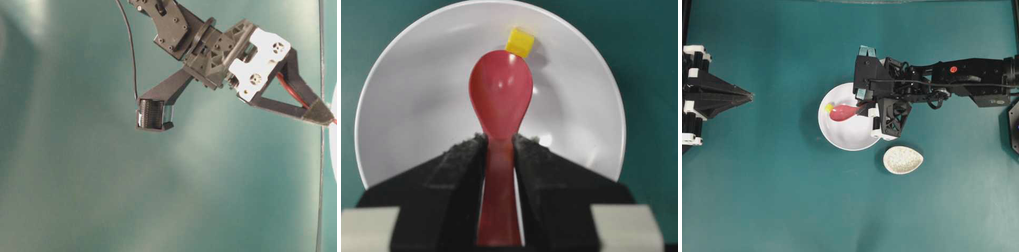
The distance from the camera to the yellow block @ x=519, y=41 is 233 millimetres.
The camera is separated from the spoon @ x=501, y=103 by 179 millimetres.
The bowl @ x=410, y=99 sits 242 millimetres from the camera.
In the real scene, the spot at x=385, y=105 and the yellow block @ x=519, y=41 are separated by 96 millimetres, point to point.
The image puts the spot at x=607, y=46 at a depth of 270 millimetres.
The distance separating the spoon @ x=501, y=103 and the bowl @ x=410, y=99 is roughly 90 millimetres.
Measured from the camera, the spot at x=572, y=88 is 247 millimetres away.
